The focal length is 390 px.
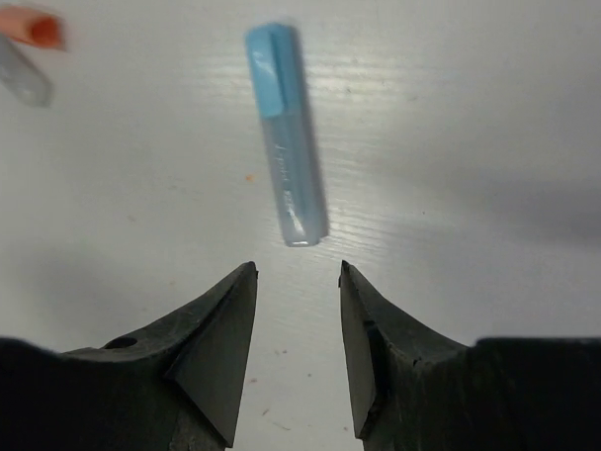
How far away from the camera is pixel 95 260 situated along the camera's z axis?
317 millimetres

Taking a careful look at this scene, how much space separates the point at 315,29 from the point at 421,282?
143 mm

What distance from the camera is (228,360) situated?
0.105 meters

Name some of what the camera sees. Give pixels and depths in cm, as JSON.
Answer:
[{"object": "solid blue cap", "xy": [268, 70], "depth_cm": 19.3}, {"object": "light blue pen", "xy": [288, 138], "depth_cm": 20.4}]

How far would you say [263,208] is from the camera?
238 mm

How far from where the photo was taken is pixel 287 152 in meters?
0.206

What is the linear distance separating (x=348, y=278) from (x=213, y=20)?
0.171 m

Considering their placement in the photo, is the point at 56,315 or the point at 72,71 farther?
the point at 56,315

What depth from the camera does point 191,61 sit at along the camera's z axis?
22.8 centimetres

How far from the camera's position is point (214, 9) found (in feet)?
0.698

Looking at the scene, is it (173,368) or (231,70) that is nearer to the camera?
(173,368)

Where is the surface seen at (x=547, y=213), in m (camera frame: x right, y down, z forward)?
(0.115, -0.006, 0.176)

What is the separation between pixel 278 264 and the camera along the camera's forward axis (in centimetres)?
24.6

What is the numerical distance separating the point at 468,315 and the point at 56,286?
1.114 feet

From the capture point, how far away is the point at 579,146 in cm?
16.4

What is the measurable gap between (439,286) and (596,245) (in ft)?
0.242

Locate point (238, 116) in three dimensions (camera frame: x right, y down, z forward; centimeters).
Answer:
(-3.6, -6.3, 22.6)

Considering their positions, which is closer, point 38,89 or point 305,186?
point 305,186
